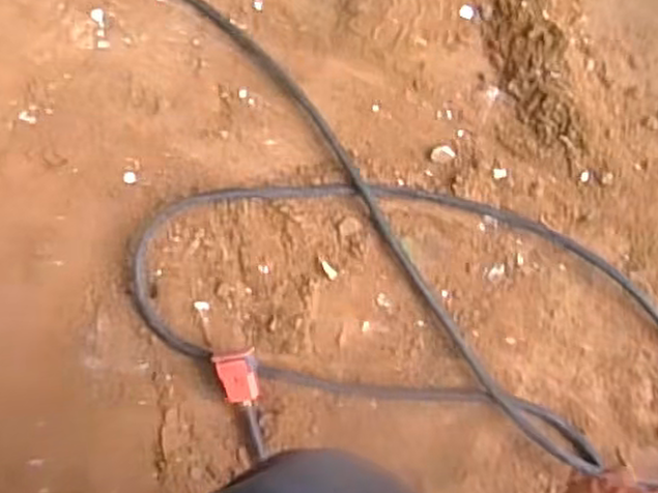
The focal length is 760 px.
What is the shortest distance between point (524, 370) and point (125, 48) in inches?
20.41

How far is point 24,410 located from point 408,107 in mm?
469

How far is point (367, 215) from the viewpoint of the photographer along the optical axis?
0.741m

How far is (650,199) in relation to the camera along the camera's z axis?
74.2 cm

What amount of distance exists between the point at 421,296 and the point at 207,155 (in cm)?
25.3

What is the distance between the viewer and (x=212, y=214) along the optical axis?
2.457 feet

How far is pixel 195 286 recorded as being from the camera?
73.6 cm

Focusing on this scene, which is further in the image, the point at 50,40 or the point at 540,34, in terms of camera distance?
the point at 50,40

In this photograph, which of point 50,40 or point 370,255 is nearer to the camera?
point 370,255

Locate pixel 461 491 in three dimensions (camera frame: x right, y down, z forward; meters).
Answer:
(0.124, 0.230, 0.705)

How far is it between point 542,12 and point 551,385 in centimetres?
36.5

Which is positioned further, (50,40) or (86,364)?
(50,40)

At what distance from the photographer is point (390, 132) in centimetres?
75.8

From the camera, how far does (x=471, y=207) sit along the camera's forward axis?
733 millimetres

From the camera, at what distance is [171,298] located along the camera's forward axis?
73.6 centimetres

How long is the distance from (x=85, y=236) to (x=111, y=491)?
0.798ft

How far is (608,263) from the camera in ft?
2.386

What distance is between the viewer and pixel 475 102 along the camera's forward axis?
0.754 m

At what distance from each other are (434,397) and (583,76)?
1.151 feet

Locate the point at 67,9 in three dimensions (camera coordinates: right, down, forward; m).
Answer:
(-0.274, -0.249, 0.823)

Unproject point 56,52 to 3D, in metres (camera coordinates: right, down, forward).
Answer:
(-0.282, -0.201, 0.811)
